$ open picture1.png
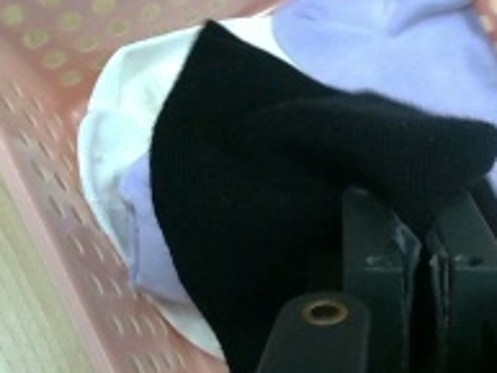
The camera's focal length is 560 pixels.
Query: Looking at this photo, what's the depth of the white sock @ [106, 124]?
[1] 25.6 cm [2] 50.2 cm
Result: [1]
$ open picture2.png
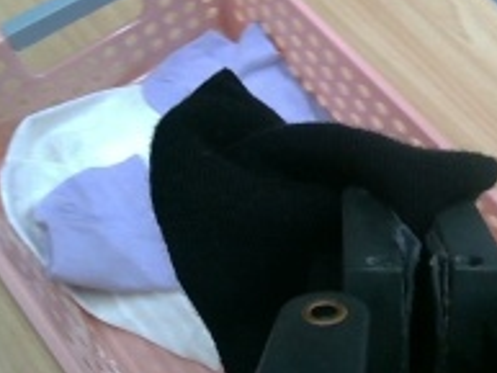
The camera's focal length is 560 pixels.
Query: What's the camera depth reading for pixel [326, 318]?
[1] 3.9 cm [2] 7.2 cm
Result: [2]
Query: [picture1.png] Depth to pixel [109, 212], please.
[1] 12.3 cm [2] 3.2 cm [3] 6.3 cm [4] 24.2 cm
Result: [4]
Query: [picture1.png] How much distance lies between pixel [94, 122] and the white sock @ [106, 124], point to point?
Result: 0.7 cm.
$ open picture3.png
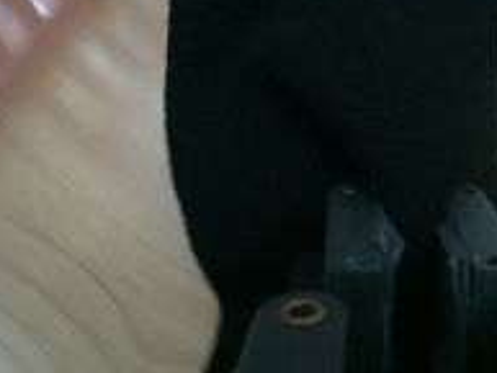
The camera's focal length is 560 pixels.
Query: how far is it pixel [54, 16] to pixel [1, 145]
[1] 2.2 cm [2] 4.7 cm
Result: [2]
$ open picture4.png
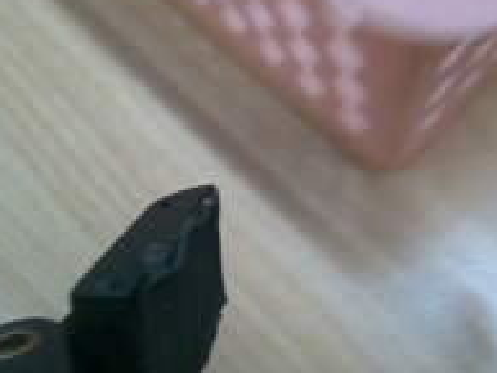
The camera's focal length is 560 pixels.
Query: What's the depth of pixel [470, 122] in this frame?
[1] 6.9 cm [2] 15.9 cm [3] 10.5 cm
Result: [2]
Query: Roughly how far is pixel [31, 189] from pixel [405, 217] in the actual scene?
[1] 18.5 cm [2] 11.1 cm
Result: [2]
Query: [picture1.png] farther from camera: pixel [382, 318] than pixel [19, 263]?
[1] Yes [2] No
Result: [2]
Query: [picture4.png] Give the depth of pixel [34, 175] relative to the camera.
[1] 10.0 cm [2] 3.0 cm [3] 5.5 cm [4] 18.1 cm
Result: [4]
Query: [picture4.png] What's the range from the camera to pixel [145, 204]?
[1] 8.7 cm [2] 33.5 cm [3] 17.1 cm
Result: [3]
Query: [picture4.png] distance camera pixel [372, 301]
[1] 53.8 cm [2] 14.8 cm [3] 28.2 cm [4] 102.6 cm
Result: [2]
